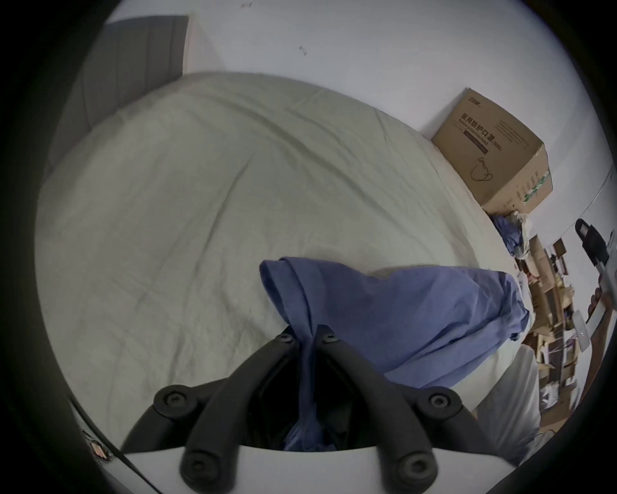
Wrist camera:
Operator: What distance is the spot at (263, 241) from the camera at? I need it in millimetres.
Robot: 168 millimetres
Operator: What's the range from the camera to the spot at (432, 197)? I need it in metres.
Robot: 0.348 metres
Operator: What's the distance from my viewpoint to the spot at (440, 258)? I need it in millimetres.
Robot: 245 millimetres
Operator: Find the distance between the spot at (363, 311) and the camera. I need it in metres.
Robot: 0.154 metres
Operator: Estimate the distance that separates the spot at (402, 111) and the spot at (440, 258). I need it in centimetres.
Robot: 101.8 centimetres
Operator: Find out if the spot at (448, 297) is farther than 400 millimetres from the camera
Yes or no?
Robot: No
